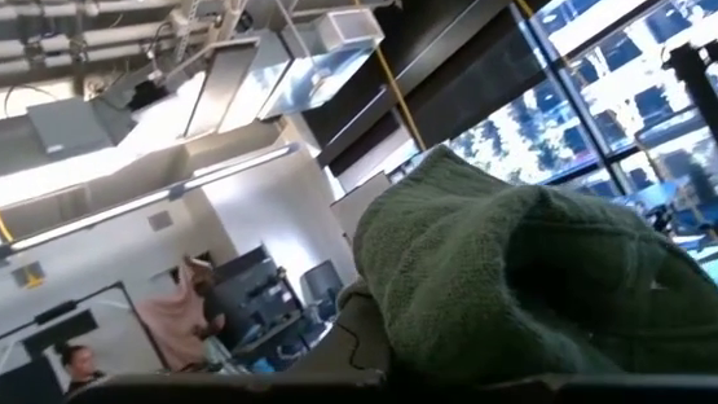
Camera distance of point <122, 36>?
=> 2.48 m
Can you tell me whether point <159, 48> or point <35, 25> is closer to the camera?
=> point <35, 25>
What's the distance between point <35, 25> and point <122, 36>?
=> 0.45 m
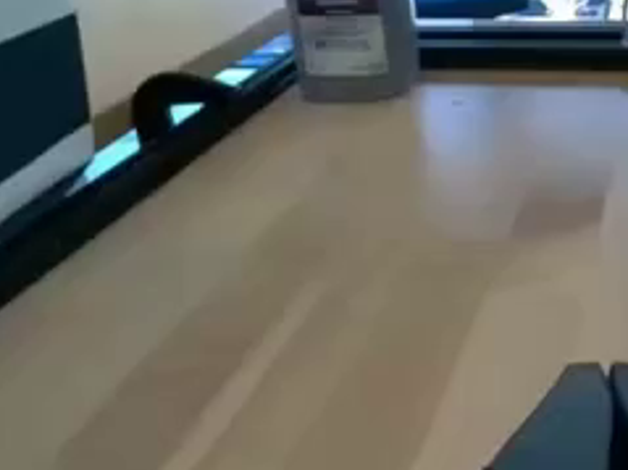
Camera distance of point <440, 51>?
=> 0.76 m
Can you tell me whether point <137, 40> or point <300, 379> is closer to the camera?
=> point <300, 379>
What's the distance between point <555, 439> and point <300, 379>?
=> 0.30 m
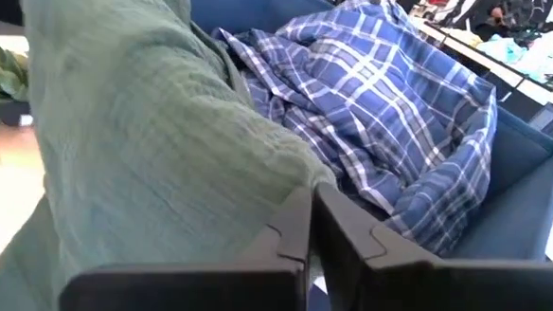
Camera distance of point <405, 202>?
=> 0.23 m
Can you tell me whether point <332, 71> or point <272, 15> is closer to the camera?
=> point <332, 71>
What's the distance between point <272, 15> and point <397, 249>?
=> 0.41 m
